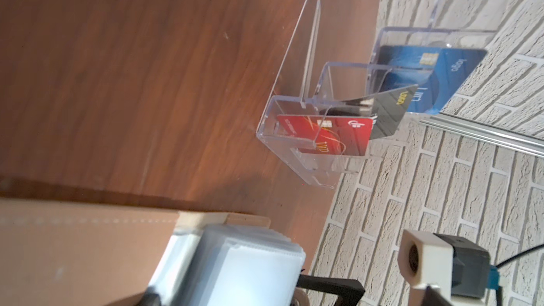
how to center the jaws on the red card at x=325, y=137? left or right, up or down, how much
Report lengths in millimeters.
Right 21 mm, up 21 mm
How far left/right must the TCP travel to sit in line with the black card at x=392, y=108 in millimeters?
Right 59 mm
Compared with the jaws, is the blue card at x=439, y=81 on the left or the right?
Right
Up-down offset from the TCP line to the blue card at x=439, y=81, per the wrist camera in millimeters?
Up 51 mm
